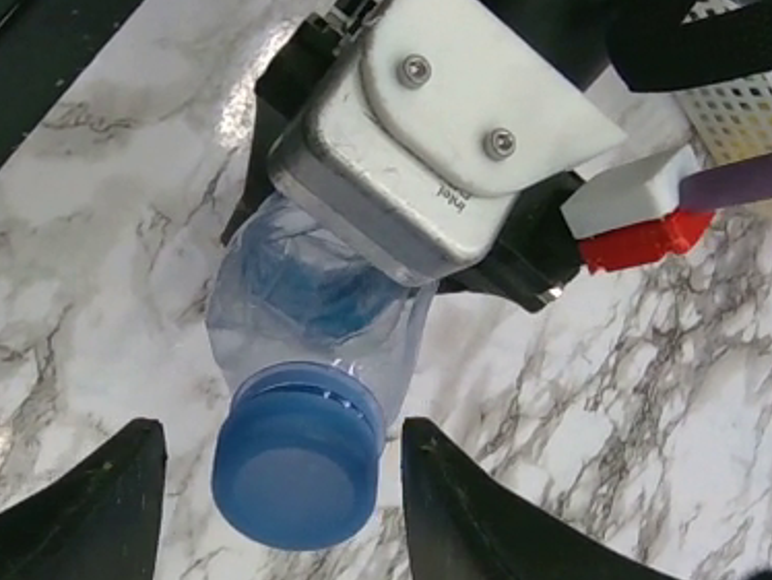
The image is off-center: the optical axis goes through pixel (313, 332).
Measured from the gripper fingertips, where does the bottle sit? Use inches and the camera axes x right, y down, z forward, and give x, y, z.
Answer:
0.3, -0.8, 1.3
